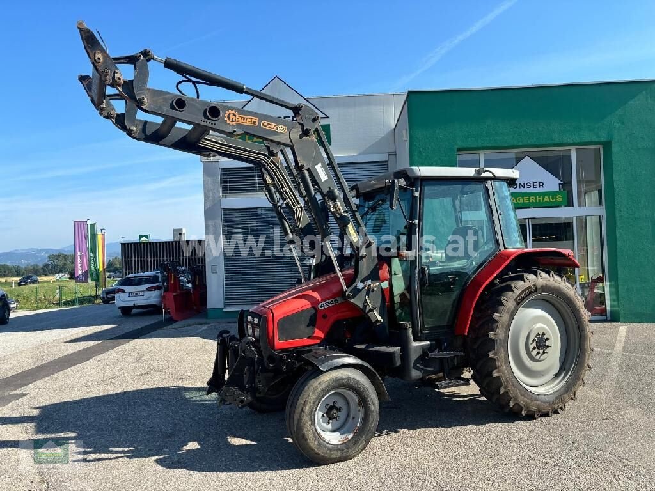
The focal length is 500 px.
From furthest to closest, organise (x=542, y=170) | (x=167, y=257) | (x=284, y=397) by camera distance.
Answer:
(x=167, y=257), (x=542, y=170), (x=284, y=397)

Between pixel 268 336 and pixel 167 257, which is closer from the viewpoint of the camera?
pixel 268 336

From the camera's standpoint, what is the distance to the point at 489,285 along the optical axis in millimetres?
5281

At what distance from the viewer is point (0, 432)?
5426 millimetres

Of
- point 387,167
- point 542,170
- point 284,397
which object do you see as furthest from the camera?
point 387,167

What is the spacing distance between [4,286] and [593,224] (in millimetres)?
53002

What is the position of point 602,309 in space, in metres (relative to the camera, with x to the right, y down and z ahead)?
(6.14, 1.42, 11.20)

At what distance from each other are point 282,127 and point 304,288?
62.4 inches

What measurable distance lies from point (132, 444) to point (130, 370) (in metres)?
3.69

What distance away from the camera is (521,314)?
5.29m

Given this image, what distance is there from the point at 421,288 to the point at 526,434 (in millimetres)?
1667

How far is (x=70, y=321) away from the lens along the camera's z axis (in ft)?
54.1

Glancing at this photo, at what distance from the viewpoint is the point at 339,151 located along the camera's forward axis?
1413cm

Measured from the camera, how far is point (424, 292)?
16.3 feet

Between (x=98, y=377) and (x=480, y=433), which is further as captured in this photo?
(x=98, y=377)

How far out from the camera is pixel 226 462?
4344 millimetres

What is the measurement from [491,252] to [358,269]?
1.52 m

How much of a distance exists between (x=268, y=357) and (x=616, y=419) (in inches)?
139

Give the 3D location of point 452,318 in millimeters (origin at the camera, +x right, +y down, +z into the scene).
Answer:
(1268, 736, 5086)

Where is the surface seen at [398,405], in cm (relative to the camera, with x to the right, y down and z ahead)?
(82, 183, 574)

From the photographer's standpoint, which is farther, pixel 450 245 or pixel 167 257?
pixel 167 257

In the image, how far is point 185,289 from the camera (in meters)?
16.0

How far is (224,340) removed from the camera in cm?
538
